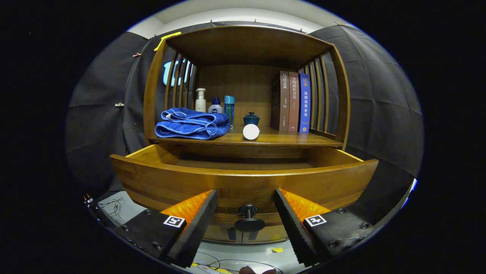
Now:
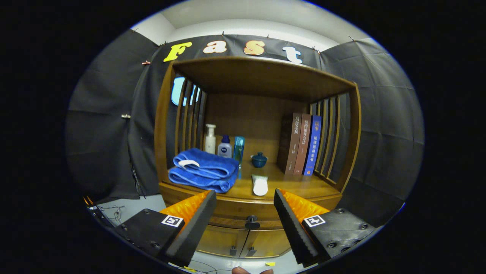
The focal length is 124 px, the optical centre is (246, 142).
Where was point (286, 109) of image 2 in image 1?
[275, 74]
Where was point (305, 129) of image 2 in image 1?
[294, 85]
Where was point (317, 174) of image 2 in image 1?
[314, 131]
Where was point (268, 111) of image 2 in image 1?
[257, 76]
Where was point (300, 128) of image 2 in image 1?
[288, 84]
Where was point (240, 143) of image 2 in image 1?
[229, 101]
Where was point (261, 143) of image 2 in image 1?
[253, 106]
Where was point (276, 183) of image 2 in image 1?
[271, 135]
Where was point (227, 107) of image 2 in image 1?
[216, 76]
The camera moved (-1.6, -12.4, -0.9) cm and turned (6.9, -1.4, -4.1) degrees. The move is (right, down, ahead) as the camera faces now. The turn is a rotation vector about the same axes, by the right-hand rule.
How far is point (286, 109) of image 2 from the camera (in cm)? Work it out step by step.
Same point in image 1: (275, 74)
Lens distortion: too large to triangulate
Estimated depth ≈ 57.8 cm
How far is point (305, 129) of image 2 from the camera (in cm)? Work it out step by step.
Same point in image 1: (294, 85)
Lens distortion: too large to triangulate
Estimated depth ≈ 42.3 cm
